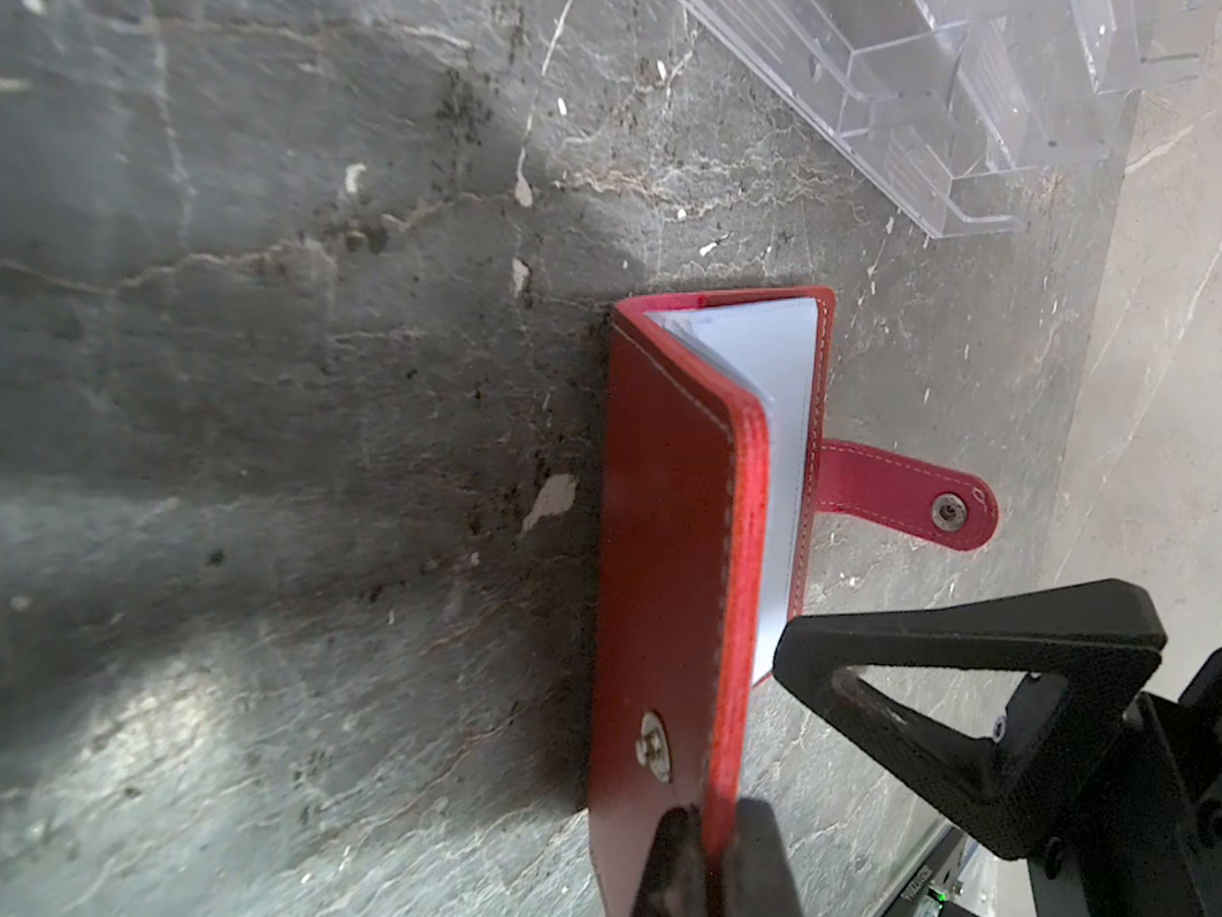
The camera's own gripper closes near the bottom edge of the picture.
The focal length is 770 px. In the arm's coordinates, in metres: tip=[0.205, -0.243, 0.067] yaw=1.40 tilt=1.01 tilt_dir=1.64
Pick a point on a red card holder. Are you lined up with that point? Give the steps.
Red card holder: pixel (686, 420)
Spot straight below the gripper: (420, 711)
Gap right in the image ≈ 0.022 m
Gap up in the image ≈ 0.045 m
Image right, in the arm's axes = (cos(yaw), sin(yaw)) = (cos(1.40), sin(1.40)) = (0.170, 0.985)
Image up, in the arm's axes = (-sin(yaw), cos(yaw)) = (-0.985, 0.170)
Move = gap right × image right + gap up × image up = 0.022 × (0.170, 0.985) + 0.045 × (-0.985, 0.170) = (-0.041, 0.029) m
Goal = tip + move = (0.205, -0.243) + (-0.041, 0.029) = (0.164, -0.214) m
Distance to move = √((-0.041)² + 0.029²) = 0.050 m
Lined up (within 0.02 m)? 0.050 ≥ 0.02, so no
